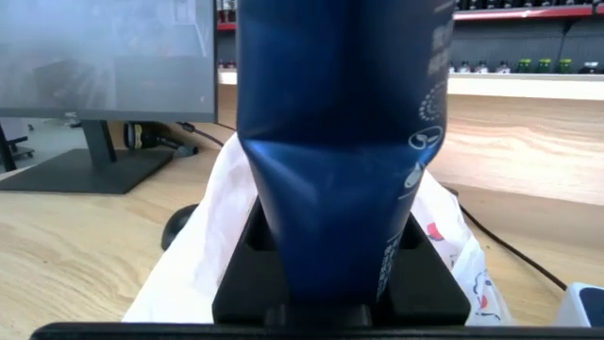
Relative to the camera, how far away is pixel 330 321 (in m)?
0.06

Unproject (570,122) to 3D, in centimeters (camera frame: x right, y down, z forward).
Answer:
(36.5, -6.4, 42.2)

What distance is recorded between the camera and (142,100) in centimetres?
52.6

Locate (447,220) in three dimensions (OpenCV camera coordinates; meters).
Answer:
(0.142, 0.050, 0.301)

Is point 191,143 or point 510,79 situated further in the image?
point 191,143

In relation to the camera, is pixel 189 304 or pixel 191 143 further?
pixel 191 143

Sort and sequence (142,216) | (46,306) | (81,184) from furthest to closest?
(81,184) → (142,216) → (46,306)

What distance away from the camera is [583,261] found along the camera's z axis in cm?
34.2

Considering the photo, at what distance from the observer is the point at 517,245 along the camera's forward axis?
36.9 centimetres

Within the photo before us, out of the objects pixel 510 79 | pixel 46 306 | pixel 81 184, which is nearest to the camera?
pixel 46 306

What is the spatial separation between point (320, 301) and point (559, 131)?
1.686 feet

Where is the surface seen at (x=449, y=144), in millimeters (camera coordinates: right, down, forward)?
(235, -40, 493)

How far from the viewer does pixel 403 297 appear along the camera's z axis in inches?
2.69

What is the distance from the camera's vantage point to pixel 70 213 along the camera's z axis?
44.7cm

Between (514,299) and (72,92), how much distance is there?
699 mm

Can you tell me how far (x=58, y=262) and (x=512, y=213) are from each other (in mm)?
574

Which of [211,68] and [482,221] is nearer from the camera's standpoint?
[482,221]

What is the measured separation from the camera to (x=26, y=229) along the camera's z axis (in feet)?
1.35

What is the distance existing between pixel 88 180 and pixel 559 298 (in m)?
0.66

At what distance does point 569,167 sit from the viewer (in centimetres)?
44.2

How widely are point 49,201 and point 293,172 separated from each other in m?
0.59

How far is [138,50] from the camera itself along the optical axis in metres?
0.51

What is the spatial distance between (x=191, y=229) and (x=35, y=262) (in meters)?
0.23
